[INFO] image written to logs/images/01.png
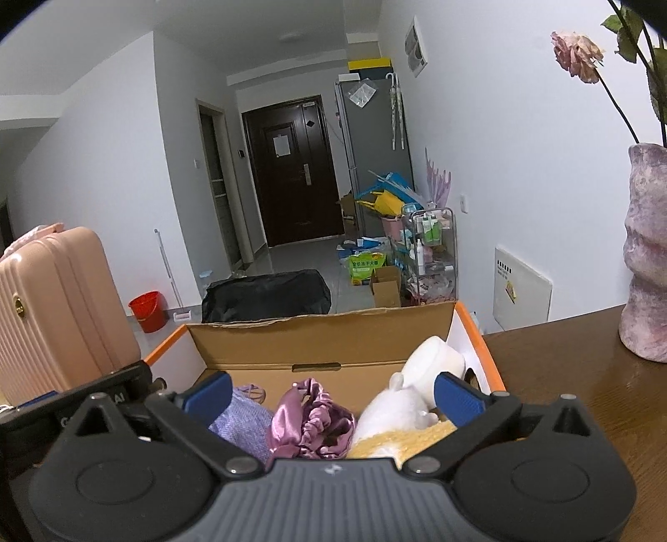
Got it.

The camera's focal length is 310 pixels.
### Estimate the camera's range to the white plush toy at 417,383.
Depth: 0.23 meters.

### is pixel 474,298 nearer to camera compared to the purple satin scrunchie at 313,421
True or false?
false

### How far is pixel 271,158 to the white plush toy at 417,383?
That's roughly 4.56 meters.

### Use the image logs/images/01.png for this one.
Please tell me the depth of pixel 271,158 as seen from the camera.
4.14 meters.

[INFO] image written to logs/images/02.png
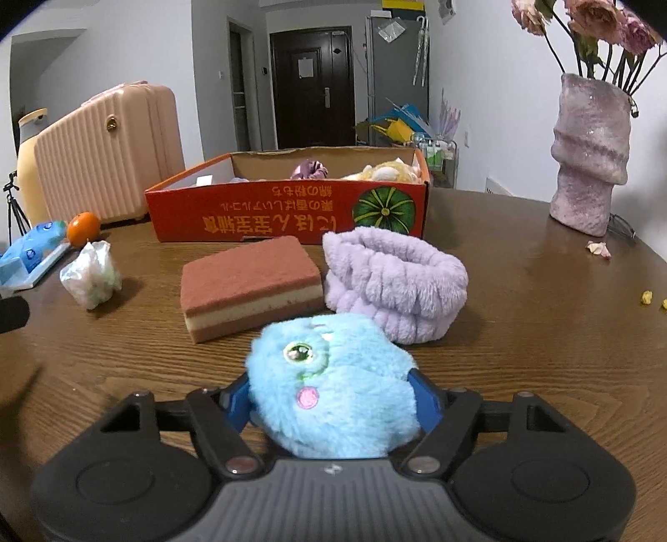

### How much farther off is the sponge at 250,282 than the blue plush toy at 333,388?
0.09 meters farther.

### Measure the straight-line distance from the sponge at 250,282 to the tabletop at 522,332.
Roughly 0.20 meters in a straight line.

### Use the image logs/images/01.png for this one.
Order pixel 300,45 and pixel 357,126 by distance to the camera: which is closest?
It looks like pixel 357,126 is nearer.

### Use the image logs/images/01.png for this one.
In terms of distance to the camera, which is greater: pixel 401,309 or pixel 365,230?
Pixel 365,230, I'd say.

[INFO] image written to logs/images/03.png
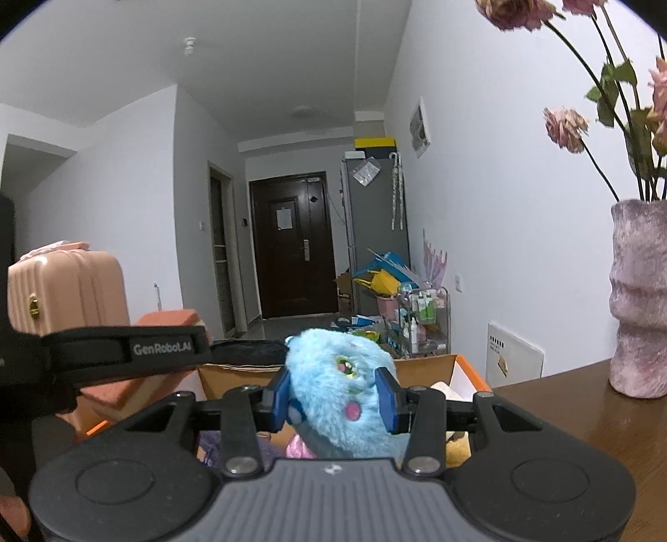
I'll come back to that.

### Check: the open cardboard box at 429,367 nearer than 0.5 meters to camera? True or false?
true

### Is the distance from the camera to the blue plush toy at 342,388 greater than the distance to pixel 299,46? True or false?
false

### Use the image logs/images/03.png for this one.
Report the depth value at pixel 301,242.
About 4.57 meters from the camera.

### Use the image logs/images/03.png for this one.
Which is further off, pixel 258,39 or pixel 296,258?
The farther one is pixel 296,258.

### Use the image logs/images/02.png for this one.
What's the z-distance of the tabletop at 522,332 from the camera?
Its depth is about 0.20 meters.

